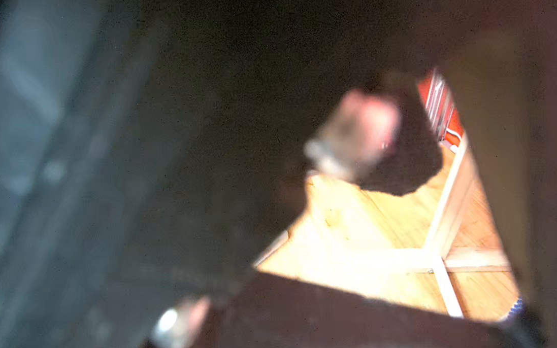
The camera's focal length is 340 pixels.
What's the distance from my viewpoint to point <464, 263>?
491 millimeters

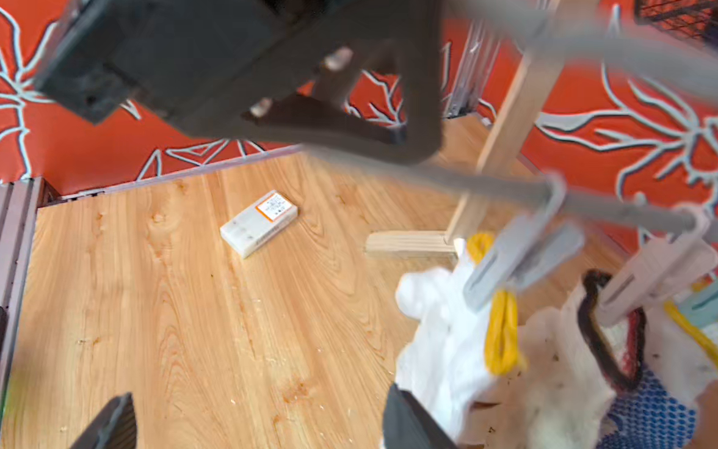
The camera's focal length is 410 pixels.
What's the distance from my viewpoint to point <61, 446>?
344 millimeters

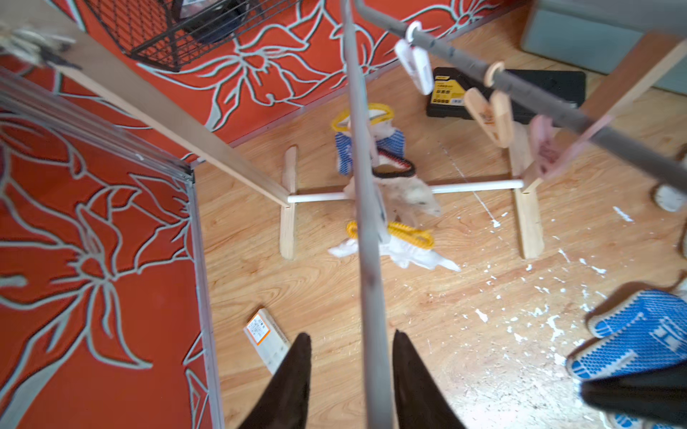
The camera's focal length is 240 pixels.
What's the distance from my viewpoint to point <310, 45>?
458 millimeters

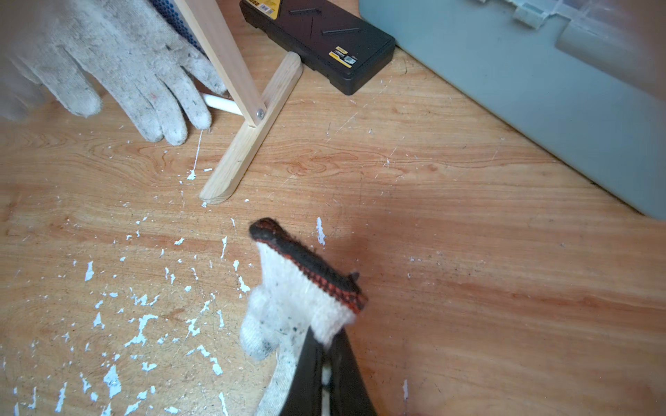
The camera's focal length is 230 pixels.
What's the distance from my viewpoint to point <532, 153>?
241 millimeters

